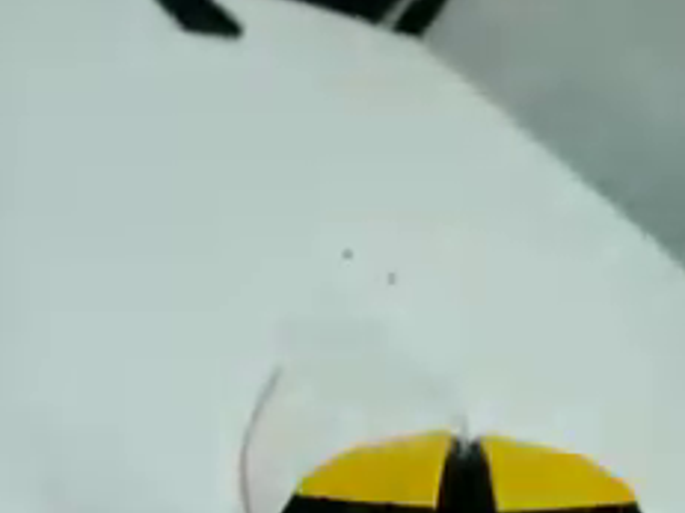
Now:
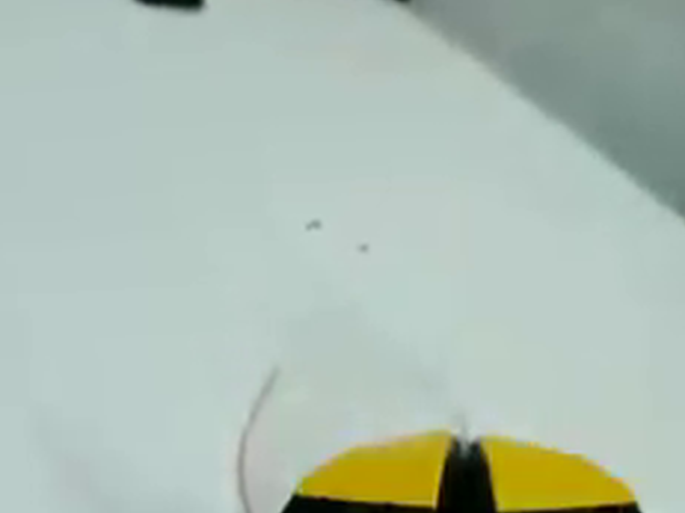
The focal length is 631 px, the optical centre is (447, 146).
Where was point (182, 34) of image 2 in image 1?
[214, 59]
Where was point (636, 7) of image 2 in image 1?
[646, 55]
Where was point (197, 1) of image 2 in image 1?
[235, 30]
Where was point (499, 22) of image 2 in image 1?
[511, 63]
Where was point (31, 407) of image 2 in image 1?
[93, 410]
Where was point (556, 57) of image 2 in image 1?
[564, 101]
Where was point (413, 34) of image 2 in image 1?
[428, 70]
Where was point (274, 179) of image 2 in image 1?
[309, 211]
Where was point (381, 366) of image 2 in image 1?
[407, 390]
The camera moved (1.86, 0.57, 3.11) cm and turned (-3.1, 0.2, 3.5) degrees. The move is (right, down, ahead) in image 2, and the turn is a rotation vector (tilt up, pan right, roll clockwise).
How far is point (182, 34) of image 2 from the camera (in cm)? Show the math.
In image 1: (214, 59)
Lens distortion: too large to triangulate
Depth by eye ~ 52.5 cm
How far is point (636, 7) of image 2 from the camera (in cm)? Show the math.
In image 1: (646, 55)
Lens distortion: too large to triangulate
Depth by eye ~ 244.4 cm
